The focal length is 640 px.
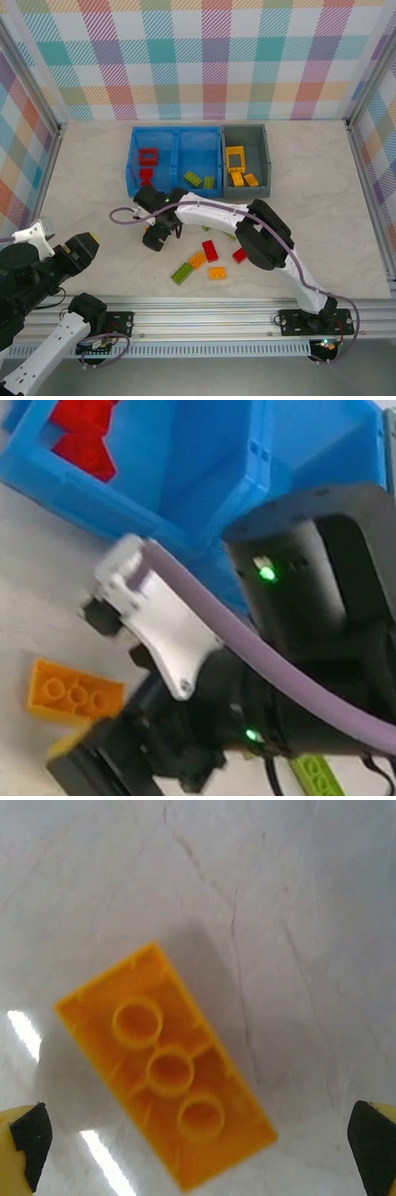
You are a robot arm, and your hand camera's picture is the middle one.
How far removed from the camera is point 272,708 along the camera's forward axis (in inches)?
11.79

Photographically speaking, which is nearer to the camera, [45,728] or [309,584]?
[309,584]

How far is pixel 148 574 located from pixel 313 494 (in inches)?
3.61

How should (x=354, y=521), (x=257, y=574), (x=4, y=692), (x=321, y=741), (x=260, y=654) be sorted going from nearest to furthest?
1. (x=260, y=654)
2. (x=354, y=521)
3. (x=257, y=574)
4. (x=321, y=741)
5. (x=4, y=692)

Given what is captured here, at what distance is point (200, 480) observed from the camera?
1.668 feet

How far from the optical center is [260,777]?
1.653 feet

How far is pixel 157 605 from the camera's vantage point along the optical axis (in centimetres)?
32.2

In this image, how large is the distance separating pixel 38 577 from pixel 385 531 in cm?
26.6

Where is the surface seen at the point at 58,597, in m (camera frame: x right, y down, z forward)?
(-0.096, 0.000, 0.452)

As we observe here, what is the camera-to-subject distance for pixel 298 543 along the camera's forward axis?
0.246 metres

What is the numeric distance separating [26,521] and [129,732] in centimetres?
20.0

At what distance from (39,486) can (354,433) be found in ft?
1.139

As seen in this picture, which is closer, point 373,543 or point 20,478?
point 373,543

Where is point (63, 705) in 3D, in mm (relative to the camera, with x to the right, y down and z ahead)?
(-84, 67, 401)

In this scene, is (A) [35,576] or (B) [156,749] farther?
(A) [35,576]

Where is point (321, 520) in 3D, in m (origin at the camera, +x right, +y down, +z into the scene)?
(0.047, -0.029, 0.243)

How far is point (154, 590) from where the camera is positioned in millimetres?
321

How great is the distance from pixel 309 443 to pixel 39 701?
1.333 ft

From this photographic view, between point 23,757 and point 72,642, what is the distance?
8.8 centimetres

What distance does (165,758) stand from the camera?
321 mm

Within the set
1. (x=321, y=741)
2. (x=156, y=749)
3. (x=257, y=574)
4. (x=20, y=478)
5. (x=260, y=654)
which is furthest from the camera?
(x=20, y=478)

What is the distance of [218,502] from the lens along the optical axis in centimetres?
47.0

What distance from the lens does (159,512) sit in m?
0.546
